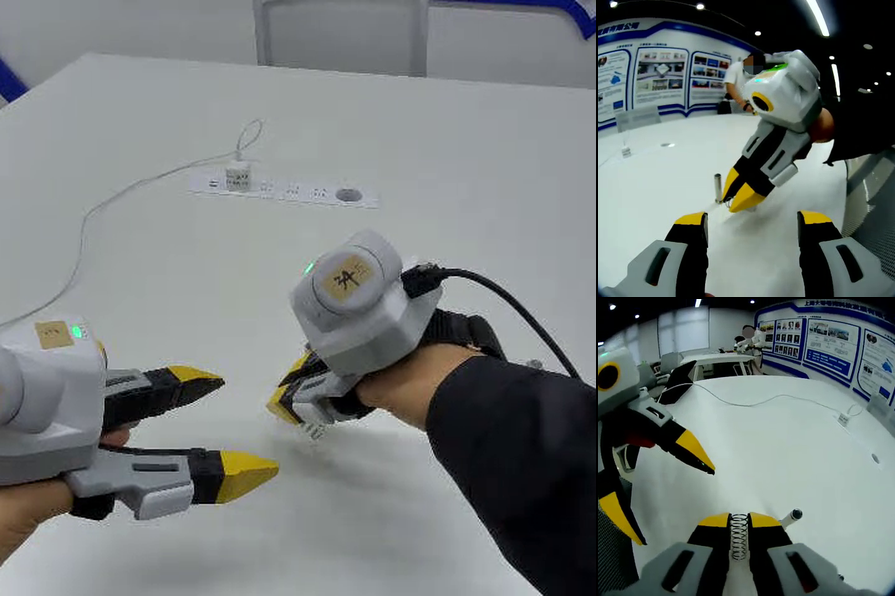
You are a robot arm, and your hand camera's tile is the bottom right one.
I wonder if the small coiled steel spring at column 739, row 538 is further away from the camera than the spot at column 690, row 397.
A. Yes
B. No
B
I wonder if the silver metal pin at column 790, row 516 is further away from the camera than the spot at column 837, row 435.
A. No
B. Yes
A
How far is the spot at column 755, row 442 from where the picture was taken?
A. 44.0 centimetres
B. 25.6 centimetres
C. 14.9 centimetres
B
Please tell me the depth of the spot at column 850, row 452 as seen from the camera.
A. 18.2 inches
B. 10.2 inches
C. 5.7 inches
B
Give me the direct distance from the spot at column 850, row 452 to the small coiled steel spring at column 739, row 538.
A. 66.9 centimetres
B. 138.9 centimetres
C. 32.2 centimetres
C
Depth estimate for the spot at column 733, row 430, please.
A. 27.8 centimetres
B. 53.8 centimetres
A
